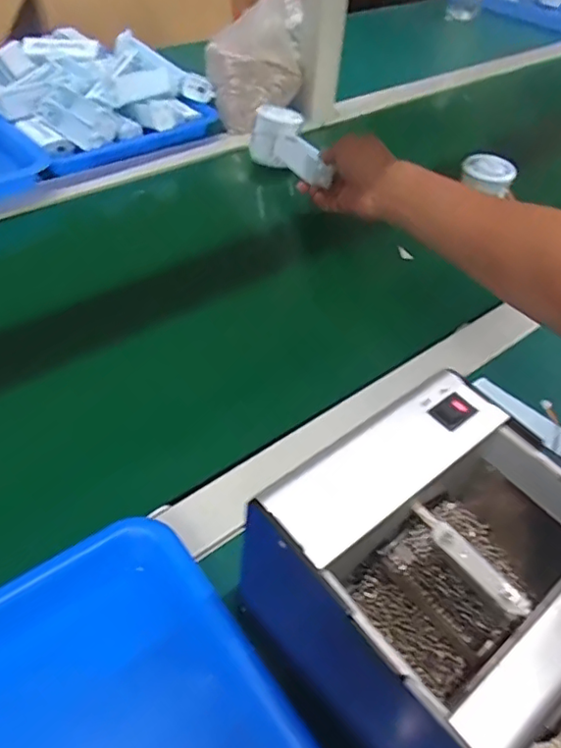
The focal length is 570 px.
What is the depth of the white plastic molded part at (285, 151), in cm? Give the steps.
Endpoints: (250, 136), (333, 170)
True span: about 10.7 cm
Apparent span = sqrt((333 - 250)^2 + (170 - 136)^2) = 90 px
Depth = focal length * true span / apparent span = 570 * 10.7 / 90 = 67.8 cm
